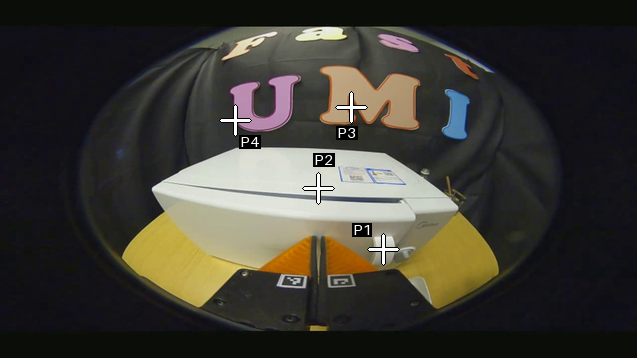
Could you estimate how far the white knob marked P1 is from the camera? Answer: 13 cm.
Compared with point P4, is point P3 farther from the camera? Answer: No.
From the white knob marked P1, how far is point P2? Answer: 10 cm.
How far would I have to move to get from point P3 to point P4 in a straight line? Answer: 47 cm.
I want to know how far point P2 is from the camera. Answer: 17 cm.
